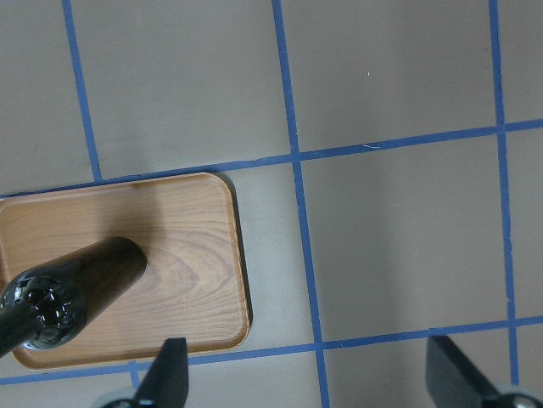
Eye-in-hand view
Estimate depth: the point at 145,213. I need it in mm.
487mm

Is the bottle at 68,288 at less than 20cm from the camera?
nope

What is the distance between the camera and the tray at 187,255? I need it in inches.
19.3in

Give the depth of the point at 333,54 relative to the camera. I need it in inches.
18.0in

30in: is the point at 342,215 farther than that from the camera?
nope

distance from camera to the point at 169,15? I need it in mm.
458mm

